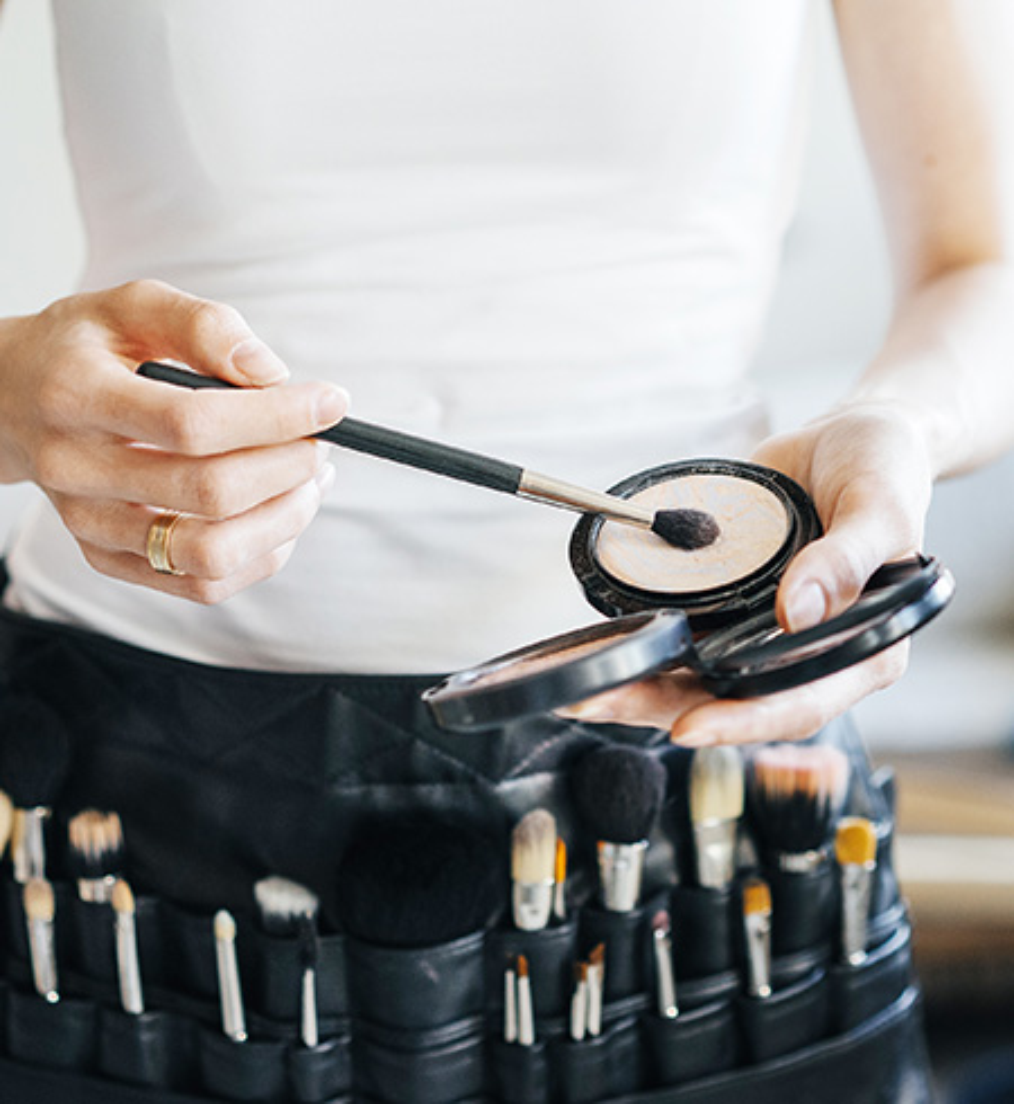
(1) From this vantage point, how far off is the black-handled brush seen at (485, 469)? Roughly is fine. Write numbers in words.
Solution: Sixty centimetres
(2) From this vantage point, how far off is the round compact lid seen at (559, 670)? Roughly is fine. Write numbers in words.
Solution: Fifty-three centimetres
(3) From this vantage point, how far off is the black brush handle seen at (381, 442)? Roughly is fine. Write numbers in words.
Solution: Fifty-eight centimetres
(4) From this vantage point, how far off is the point at (692, 336)? Roughly is fine. Write numbers in words.
Solution: Seventy-two centimetres
(5) From this vantage point, how far off is the point at (307, 751)? Roughly is fine. Write numbers in words.
Solution: Sixty-five centimetres
(6) From this vantage point, how far off is the point at (91, 841)? Roughly is fine. Write numbers in words.
Solution: Sixty-seven centimetres
(7) the depth at the point at (217, 404)? Roughly is fine. Write numbers in words.
Solution: Fifty-five centimetres
